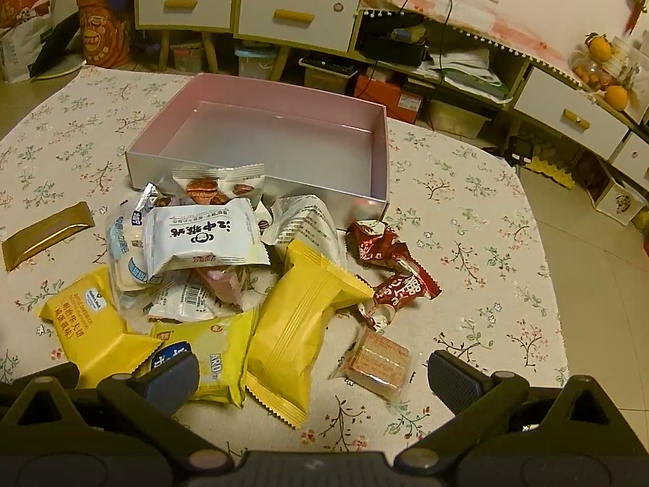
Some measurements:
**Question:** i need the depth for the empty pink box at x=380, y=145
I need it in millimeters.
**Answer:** 396 millimeters.

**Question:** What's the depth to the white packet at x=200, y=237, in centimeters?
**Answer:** 22.9 centimeters.

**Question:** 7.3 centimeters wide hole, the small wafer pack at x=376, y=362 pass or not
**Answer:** Yes.

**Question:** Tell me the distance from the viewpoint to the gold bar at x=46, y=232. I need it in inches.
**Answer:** 10.9 inches.

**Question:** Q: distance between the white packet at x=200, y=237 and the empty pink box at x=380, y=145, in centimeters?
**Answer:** 25.8 centimeters.

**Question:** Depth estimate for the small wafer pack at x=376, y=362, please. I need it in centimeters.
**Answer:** 24.6 centimeters.

